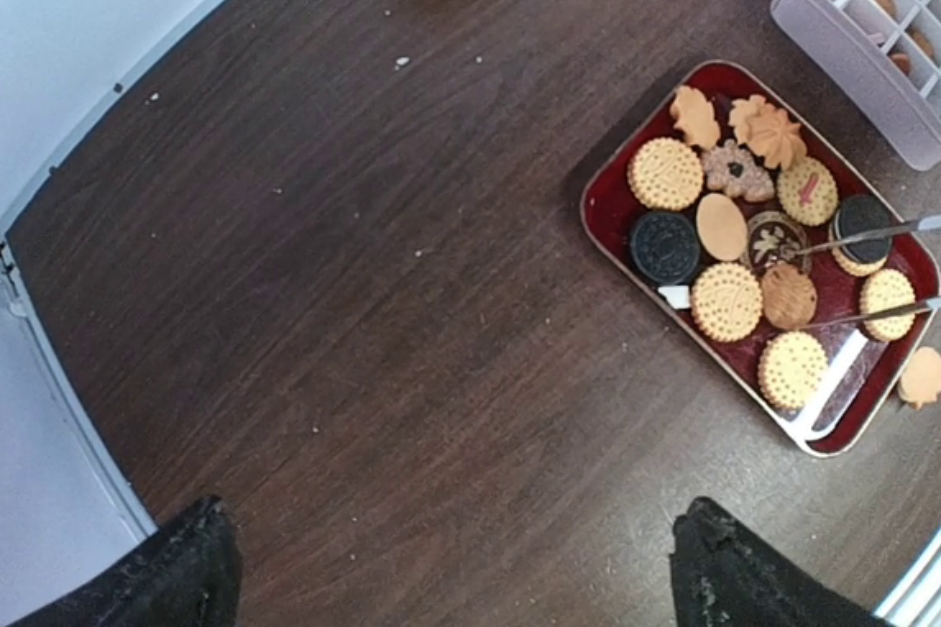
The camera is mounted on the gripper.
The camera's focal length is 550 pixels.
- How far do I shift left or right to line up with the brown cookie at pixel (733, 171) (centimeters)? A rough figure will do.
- From here, 18 centimeters right.
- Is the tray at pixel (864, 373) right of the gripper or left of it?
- Going by the photo, right.
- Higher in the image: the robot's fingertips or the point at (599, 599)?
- In the image, the robot's fingertips appear higher than the point at (599, 599).
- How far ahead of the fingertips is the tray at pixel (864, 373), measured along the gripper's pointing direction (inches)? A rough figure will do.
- Approx. 7 inches.
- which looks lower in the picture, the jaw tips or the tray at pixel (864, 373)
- In the picture, the jaw tips appear lower than the tray at pixel (864, 373).
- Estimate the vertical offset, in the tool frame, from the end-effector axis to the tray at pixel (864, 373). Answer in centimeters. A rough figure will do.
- The gripper should go 11 centimeters down.
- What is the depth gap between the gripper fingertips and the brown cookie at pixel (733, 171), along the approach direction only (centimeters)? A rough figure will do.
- It's 25 centimeters.
